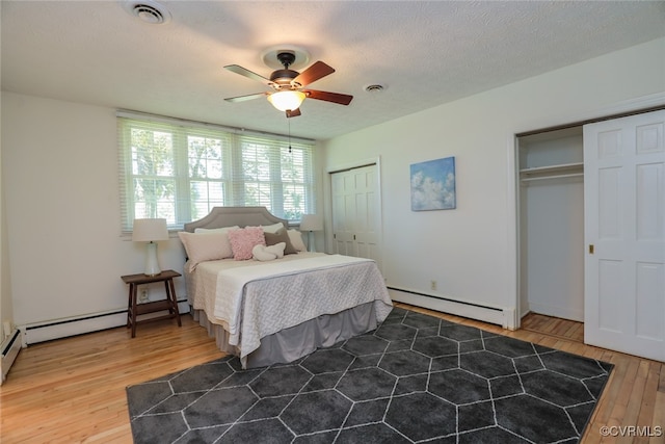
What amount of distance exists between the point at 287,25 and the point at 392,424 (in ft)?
8.39

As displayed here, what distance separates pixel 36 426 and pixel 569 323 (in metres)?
4.59

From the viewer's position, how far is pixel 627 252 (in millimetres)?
2672

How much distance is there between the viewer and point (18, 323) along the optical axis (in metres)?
3.16

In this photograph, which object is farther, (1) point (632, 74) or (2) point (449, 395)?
(1) point (632, 74)

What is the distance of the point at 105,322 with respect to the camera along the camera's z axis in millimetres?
3633

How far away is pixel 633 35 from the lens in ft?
7.82

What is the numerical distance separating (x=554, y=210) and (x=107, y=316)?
522 cm

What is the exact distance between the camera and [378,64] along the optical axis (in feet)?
8.99

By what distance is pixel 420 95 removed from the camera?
3486mm

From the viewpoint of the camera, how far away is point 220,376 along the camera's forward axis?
8.14 feet

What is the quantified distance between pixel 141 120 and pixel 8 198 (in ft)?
4.89

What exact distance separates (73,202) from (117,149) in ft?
2.45

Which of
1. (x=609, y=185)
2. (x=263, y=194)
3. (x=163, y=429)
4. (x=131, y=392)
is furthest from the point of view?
(x=263, y=194)

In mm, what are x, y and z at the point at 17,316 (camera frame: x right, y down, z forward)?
(-3104, 931, 3158)

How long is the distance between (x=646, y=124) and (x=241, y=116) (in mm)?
3986

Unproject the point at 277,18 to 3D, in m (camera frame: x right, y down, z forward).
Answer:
(-0.34, -1.28, 2.02)

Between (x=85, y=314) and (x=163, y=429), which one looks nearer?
(x=163, y=429)

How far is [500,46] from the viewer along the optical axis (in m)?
2.48

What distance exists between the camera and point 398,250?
4.45 m

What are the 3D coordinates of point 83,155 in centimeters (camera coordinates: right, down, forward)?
(-273, -73, 352)

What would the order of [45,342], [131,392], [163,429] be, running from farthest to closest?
[45,342]
[131,392]
[163,429]
